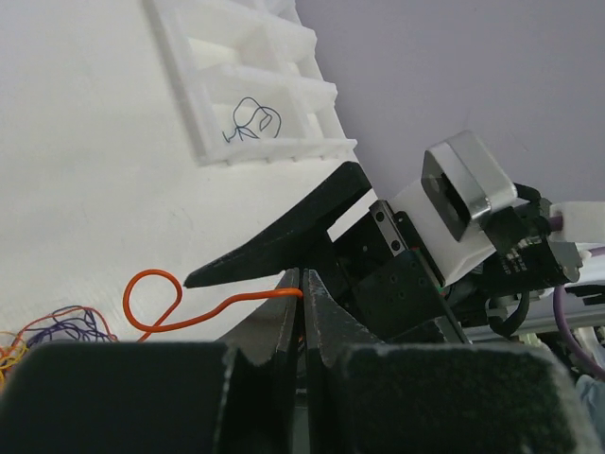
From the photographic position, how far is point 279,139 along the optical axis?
567mm

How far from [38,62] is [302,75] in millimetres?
510

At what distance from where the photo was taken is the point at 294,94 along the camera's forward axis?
0.636m

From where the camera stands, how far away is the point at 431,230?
20.5 cm

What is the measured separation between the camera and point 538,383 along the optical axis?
0.031 metres

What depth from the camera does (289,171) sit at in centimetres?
68.4

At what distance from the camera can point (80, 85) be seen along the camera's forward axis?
0.453m

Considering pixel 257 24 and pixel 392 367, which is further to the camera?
pixel 257 24

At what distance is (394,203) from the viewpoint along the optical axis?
0.223 m

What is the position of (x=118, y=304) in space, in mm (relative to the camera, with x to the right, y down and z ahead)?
(-207, 79, 409)

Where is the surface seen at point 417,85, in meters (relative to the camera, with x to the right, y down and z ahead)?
(0.241, -0.315, 0.789)

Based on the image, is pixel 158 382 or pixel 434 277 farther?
pixel 434 277

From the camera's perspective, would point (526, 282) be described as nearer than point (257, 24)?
Yes

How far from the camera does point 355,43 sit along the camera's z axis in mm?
825

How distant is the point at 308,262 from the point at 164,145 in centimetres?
35.5

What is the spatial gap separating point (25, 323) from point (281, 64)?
52.4 cm

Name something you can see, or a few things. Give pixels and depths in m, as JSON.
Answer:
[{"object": "knot", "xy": [52, 333], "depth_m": 0.358}]

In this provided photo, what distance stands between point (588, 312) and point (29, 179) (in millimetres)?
934
